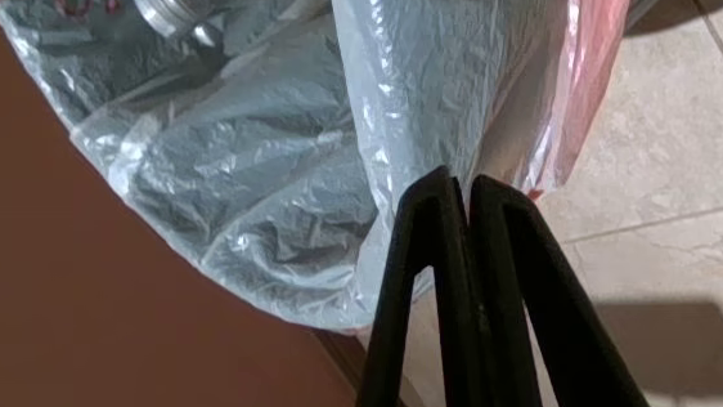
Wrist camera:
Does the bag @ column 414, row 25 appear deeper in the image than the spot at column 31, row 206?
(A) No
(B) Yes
(A) No

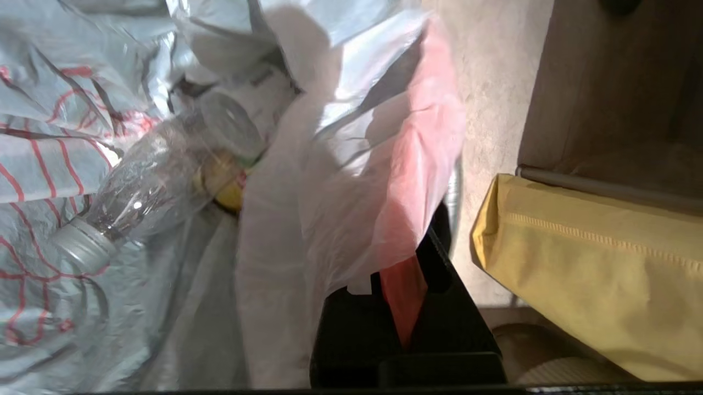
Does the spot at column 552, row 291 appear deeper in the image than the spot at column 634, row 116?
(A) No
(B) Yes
(A) No

